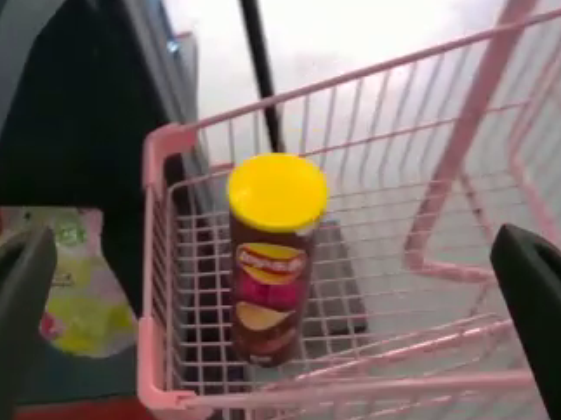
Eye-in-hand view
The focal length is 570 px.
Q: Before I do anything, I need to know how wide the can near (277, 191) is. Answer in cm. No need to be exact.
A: 6 centimeters
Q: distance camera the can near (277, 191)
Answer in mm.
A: 388 millimeters
